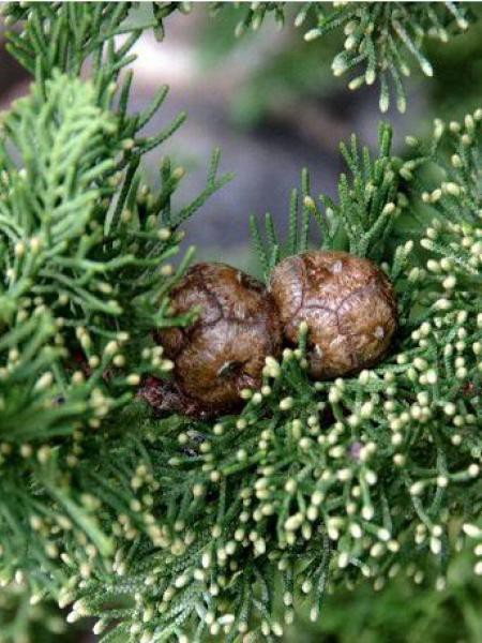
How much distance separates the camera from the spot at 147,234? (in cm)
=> The depth is 24.2 cm.
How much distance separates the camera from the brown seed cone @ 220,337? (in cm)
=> The depth is 24.7 cm.
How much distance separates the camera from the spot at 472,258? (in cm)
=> The depth is 25.6 cm.
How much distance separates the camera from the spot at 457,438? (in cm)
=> The depth is 24.9 cm.
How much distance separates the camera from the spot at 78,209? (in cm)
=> The depth is 23.1 cm.
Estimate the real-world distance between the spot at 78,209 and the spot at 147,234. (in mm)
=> Around 16 mm, point to point.
